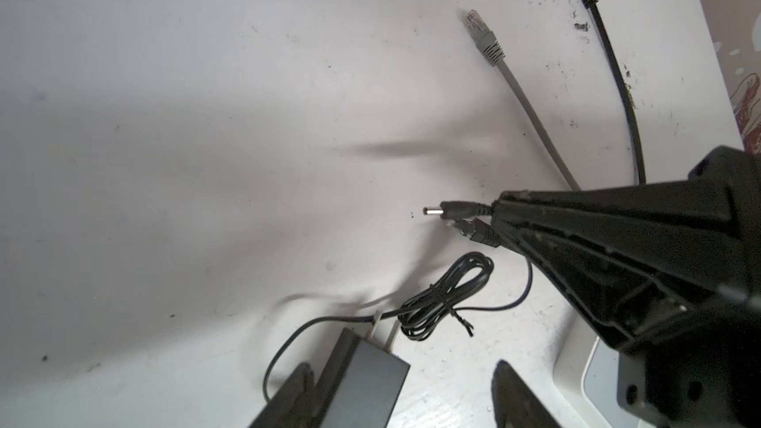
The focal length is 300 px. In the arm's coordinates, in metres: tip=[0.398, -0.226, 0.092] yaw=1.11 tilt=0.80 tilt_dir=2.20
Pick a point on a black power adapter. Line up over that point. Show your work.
Black power adapter: pixel (360, 398)
Going straight down, the gripper lands at: (349, 343)
Error right in the image: about 0.007 m
Error up in the image: about -0.022 m
Image right, in the arm's axes = (cos(yaw), sin(yaw)) = (cos(1.11), sin(1.11)) = (0.445, 0.896)
Image up, in the arm's axes = (-sin(yaw), cos(yaw)) = (-0.896, 0.445)
Move = error right * image right + error up * image up = 0.007 * (0.445, 0.896) + (-0.022) * (-0.896, 0.445) = (0.023, -0.004) m
Goal = tip + move = (0.398, -0.226) + (0.023, -0.004) = (0.421, -0.230) m
Distance to move = sqrt(0.023^2 + (-0.004)^2) = 0.023 m
Lined up to begin with (within 0.02 m)? 0.023 >= 0.02, so no
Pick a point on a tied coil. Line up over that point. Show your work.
Tied coil: pixel (442, 299)
Going straight down, the gripper lands at: (349, 343)
Error right in the image: about 0.053 m
Error up in the image: about 0.017 m
Image right, in the arm's axes = (cos(yaw), sin(yaw)) = (cos(1.11), sin(1.11)) = (0.445, 0.896)
Image up, in the arm's axes = (-sin(yaw), cos(yaw)) = (-0.896, 0.445)
Move = error right * image right + error up * image up = 0.053 * (0.445, 0.896) + 0.017 * (-0.896, 0.445) = (0.008, 0.055) m
Goal = tip + move = (0.398, -0.226) + (0.008, 0.055) = (0.406, -0.171) m
Distance to move = sqrt(0.008^2 + 0.055^2) = 0.056 m
Lined up to begin with (within 0.02 m)? 0.056 >= 0.02, so no
